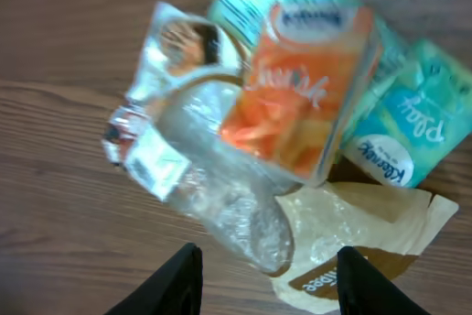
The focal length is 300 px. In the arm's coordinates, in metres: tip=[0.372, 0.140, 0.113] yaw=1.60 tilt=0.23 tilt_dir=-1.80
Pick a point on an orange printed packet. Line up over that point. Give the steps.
Orange printed packet: at (294, 97)
Where the gripper would land: (317, 143)
Gap right in the image ~ -0.005 m
Gap up in the image ~ 0.043 m
Image right, in the arm's axes = (cos(yaw), sin(yaw)) = (cos(1.60), sin(1.60)) = (-0.029, 1.000)
Image up, in the arm's axes = (-sin(yaw), cos(yaw)) = (-1.000, -0.029)
Move = gap right * image right + gap up * image up = -0.005 * (-0.029, 1.000) + 0.043 * (-1.000, -0.029) = (-0.043, -0.006) m
Target = tip + move = (0.372, 0.140) + (-0.043, -0.006) = (0.329, 0.134) m
Distance to move = sqrt((-0.043)**2 + (-0.006)**2) = 0.043 m
Lined up to begin with (within 0.02 m)? 0.043 >= 0.02, so no
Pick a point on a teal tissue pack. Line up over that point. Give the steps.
Teal tissue pack: at (417, 125)
Where the gripper would land: (317, 143)
Gap right in the image ~ 0.054 m
Gap up in the image ~ 0.023 m
Image right, in the arm's axes = (cos(yaw), sin(yaw)) = (cos(1.60), sin(1.60)) = (-0.029, 1.000)
Image up, in the arm's axes = (-sin(yaw), cos(yaw)) = (-1.000, -0.029)
Move = gap right * image right + gap up * image up = 0.054 * (-0.029, 1.000) + 0.023 * (-1.000, -0.029) = (-0.025, 0.053) m
Target = tip + move = (0.372, 0.140) + (-0.025, 0.053) = (0.347, 0.193) m
Distance to move = sqrt((-0.025)**2 + 0.053**2) = 0.059 m
Lined up to begin with (within 0.02 m)? 0.059 >= 0.02, so no
